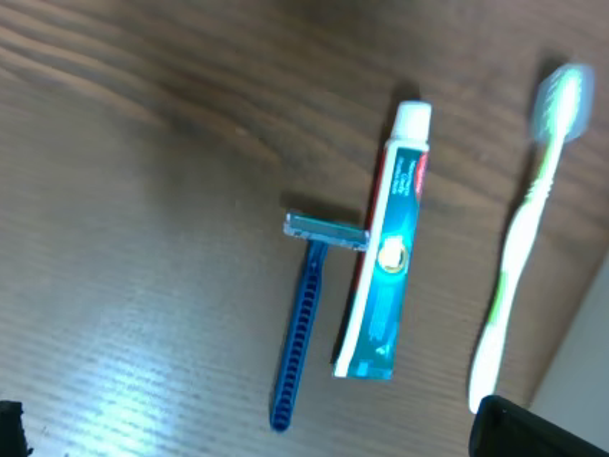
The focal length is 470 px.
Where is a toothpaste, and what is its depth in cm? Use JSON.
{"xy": [365, 361], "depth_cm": 25.0}
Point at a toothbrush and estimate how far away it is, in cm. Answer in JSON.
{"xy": [566, 91], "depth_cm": 23.3}
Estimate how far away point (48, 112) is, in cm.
23.5
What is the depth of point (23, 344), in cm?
24.3
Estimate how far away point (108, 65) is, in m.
0.235
